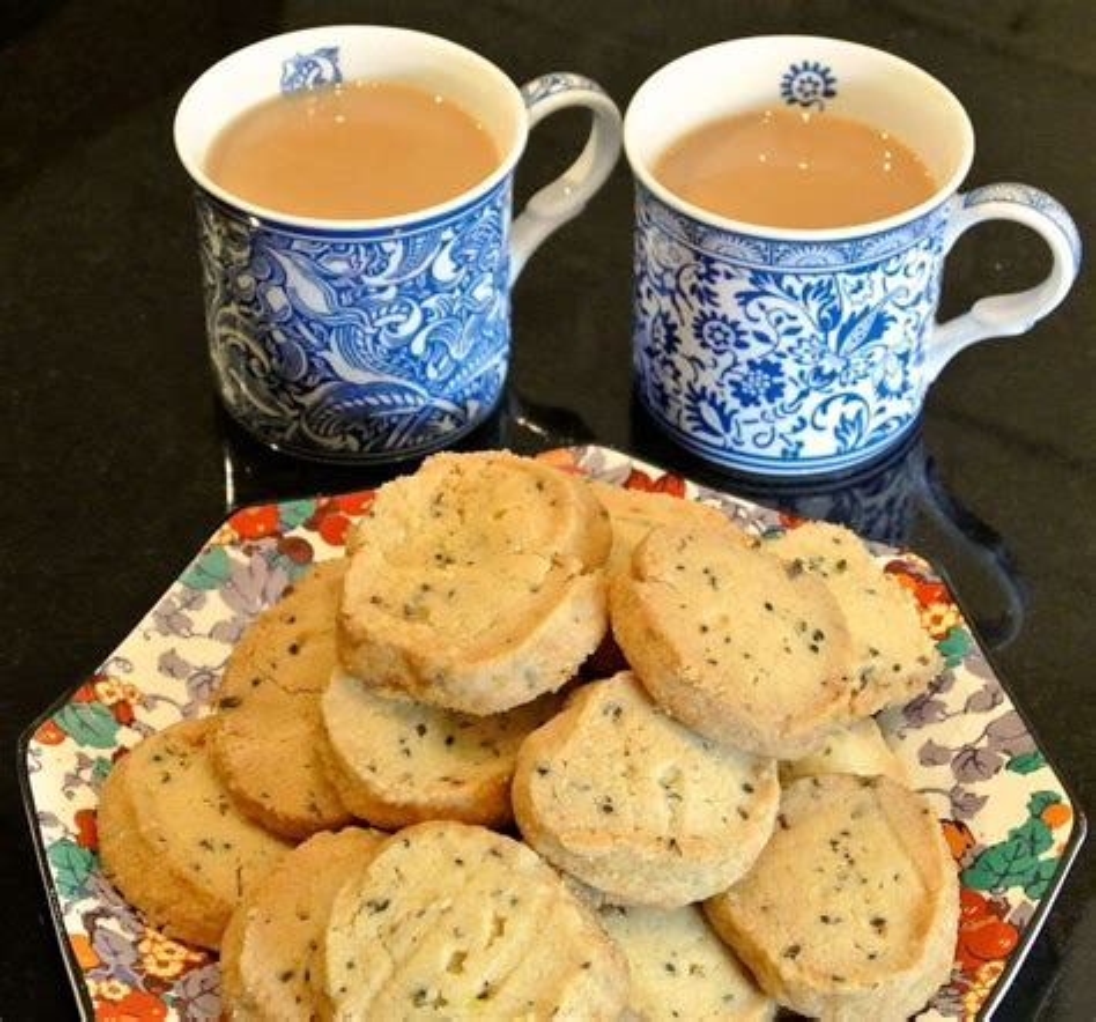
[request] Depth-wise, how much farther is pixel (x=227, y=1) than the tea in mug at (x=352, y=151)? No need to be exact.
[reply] I'd say 0.19 m.
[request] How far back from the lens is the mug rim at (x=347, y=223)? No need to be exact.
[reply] About 0.63 m from the camera.
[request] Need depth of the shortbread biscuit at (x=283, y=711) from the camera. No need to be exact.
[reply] 0.60 m, roughly.
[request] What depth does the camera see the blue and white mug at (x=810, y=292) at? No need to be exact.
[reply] Roughly 0.64 m.
